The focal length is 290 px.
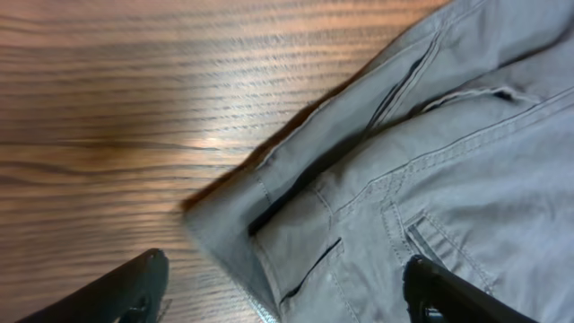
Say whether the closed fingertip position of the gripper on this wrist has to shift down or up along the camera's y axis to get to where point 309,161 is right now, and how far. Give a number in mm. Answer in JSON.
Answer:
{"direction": "up", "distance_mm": 34}

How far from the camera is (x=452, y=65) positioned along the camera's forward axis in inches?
7.08

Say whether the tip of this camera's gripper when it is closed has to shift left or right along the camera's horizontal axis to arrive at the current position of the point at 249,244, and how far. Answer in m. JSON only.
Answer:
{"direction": "left", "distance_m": 0.019}

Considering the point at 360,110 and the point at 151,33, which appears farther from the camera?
the point at 360,110

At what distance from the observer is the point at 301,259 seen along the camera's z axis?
14.2 cm

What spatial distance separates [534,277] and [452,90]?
0.496ft

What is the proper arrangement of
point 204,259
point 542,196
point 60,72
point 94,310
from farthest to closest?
point 542,196
point 204,259
point 60,72
point 94,310

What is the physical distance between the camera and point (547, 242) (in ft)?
0.688

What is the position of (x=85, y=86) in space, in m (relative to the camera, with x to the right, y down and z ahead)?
(-0.091, -0.034, 0.130)

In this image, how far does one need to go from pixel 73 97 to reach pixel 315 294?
0.153 meters

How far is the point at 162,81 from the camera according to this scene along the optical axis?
14.0cm

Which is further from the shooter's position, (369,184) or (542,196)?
(542,196)

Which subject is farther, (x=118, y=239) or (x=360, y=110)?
(x=360, y=110)

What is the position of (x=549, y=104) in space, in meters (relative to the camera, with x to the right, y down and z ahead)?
(0.173, -0.038, 0.191)

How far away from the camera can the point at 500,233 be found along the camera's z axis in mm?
195

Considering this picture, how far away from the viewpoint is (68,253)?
13.5 centimetres

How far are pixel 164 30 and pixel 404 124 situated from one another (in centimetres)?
13.2

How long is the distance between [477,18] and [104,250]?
260 mm

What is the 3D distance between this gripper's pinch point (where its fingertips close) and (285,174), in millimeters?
71

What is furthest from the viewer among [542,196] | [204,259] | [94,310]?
[542,196]

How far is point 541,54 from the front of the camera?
192 mm

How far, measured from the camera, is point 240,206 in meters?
0.153

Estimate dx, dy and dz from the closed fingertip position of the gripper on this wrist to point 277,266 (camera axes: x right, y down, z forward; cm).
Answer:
(-0.4, 1.6, 4.4)

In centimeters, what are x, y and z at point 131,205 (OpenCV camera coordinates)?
(-7.7, 2.1, 14.2)

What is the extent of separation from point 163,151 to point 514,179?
0.220 metres

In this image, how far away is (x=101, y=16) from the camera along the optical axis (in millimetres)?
129
